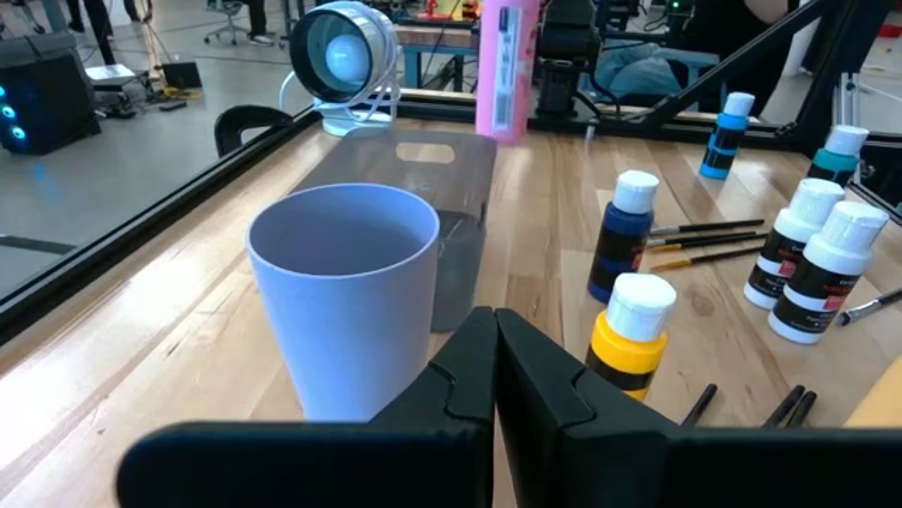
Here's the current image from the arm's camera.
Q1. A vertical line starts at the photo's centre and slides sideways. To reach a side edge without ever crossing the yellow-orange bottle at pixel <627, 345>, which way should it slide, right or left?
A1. Left.

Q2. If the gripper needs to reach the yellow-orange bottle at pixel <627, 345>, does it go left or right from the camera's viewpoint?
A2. Right.

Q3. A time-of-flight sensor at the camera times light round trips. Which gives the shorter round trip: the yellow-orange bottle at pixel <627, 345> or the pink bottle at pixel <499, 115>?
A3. The yellow-orange bottle.

